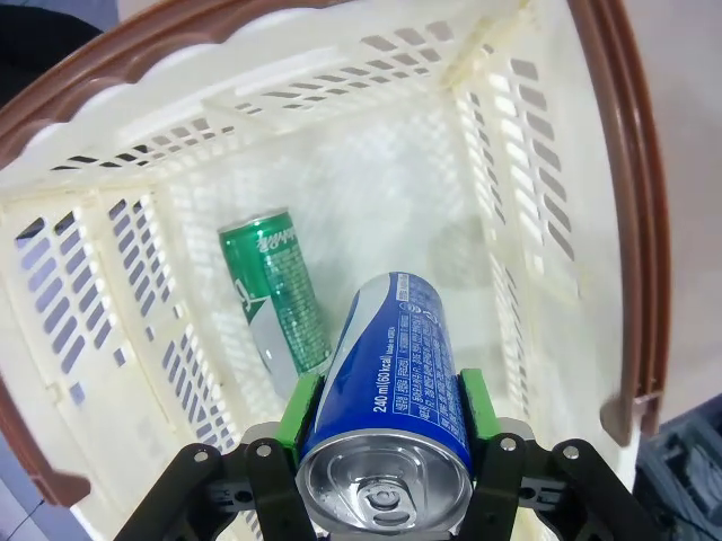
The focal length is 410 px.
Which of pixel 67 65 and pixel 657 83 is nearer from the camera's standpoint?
pixel 67 65

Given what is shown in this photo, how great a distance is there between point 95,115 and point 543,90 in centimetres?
14.4

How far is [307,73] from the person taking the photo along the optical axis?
15.0 centimetres

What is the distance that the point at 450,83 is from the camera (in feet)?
0.78

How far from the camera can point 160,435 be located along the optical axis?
225 mm

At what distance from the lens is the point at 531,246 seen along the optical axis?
0.18 metres

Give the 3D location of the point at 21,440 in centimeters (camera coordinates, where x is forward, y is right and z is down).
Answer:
(12.2, -14.5, 7.0)

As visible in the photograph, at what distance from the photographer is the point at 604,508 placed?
7.0 cm

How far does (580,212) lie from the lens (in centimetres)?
11.8

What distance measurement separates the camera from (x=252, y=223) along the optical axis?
9.74 inches

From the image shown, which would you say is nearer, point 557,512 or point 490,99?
point 557,512

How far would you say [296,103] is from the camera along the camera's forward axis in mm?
197

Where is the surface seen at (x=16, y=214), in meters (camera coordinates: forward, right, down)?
(0.147, -0.167, -0.031)

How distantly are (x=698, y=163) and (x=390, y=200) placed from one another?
280 millimetres

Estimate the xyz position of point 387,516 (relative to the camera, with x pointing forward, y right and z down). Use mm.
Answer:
(101, 8, 67)

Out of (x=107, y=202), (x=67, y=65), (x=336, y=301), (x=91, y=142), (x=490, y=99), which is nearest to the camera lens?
(x=67, y=65)

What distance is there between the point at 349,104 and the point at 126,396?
0.23 m

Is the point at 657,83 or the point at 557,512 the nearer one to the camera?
the point at 557,512

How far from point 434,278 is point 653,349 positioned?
208mm

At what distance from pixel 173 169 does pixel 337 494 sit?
0.826 ft

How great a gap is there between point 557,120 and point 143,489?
0.876ft

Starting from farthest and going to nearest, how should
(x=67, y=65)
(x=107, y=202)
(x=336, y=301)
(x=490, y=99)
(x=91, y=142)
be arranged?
(x=336, y=301)
(x=107, y=202)
(x=490, y=99)
(x=91, y=142)
(x=67, y=65)

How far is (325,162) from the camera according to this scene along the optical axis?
0.28m
